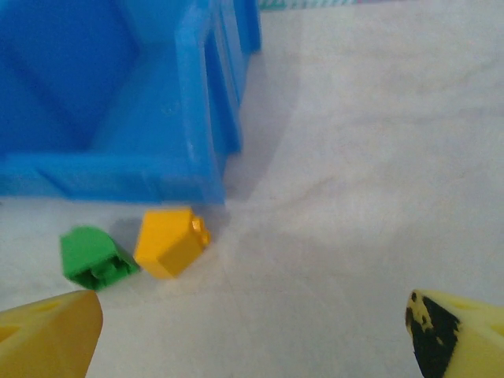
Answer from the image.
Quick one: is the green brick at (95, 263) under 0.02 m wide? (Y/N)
N
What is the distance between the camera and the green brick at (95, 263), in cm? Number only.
17.4
